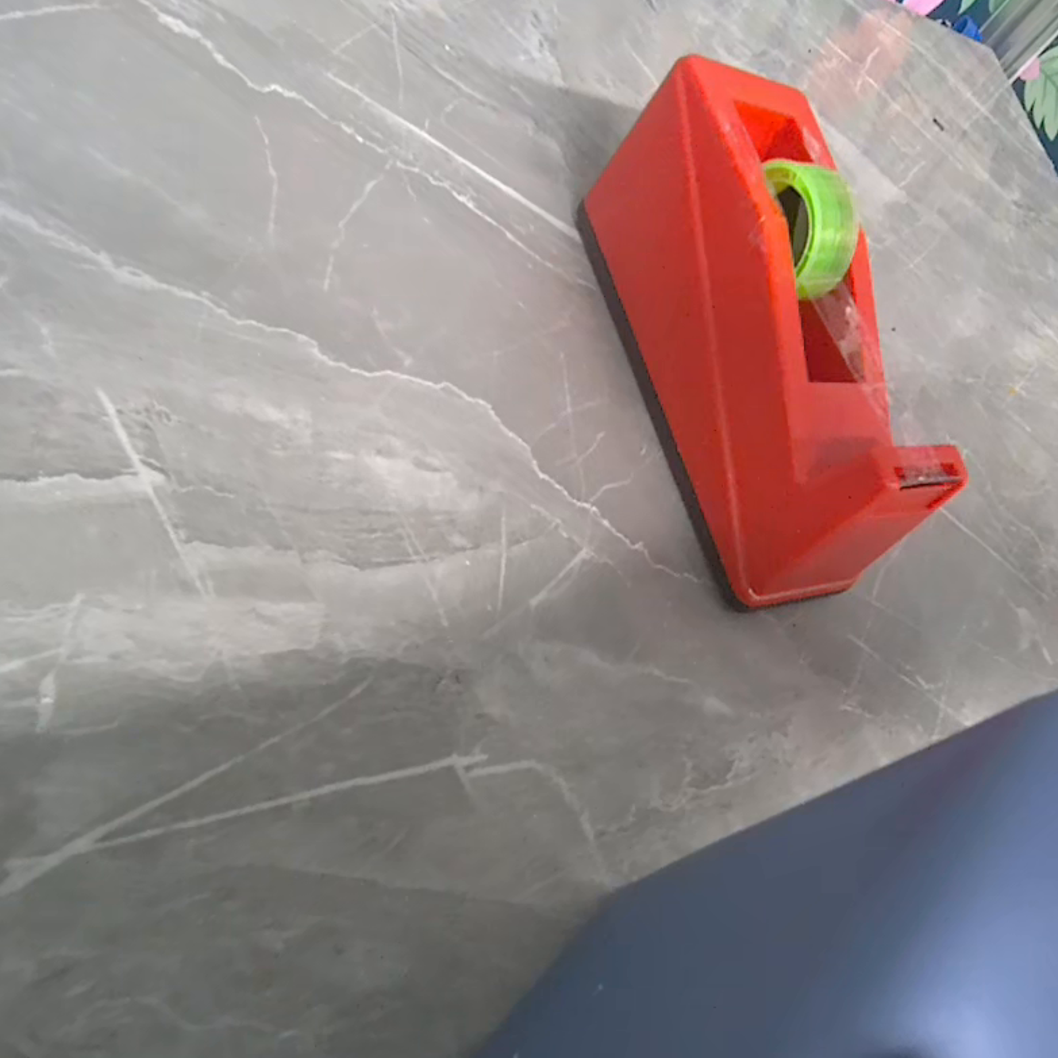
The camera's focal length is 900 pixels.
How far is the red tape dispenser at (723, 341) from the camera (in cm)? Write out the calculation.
Physical span ≈ 8.1 cm
Endpoints: (639, 378), (872, 278)
Span in the image = √((872 − 639)² + (378 − 278)²) = 254 px
Distance = focal length × physical span ÷ span in the image = 900 × 8.1 ÷ 254 = 28.7 cm
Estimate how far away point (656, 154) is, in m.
0.293
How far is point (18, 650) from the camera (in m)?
0.182
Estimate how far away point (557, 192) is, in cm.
32.8
